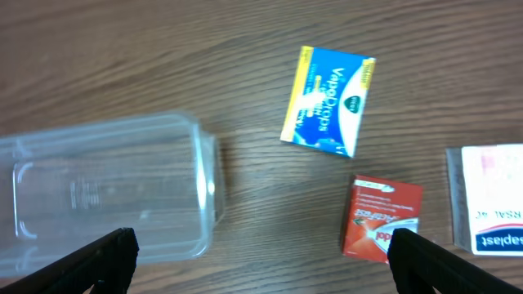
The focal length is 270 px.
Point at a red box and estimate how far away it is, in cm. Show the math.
Position in the image: (386, 200)
Edge pixels: (376, 261), (388, 180)
Size in pixels = sqrt((388 - 376)**2 + (261 - 180)**2) = 82 px
Real size ~ 8.5 cm
Distance from the camera = focal length * real size / size in pixels = 270 * 8.5 / 82 = 28.0 cm
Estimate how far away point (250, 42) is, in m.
0.340
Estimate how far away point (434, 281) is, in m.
0.070
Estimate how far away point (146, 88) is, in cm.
35.4
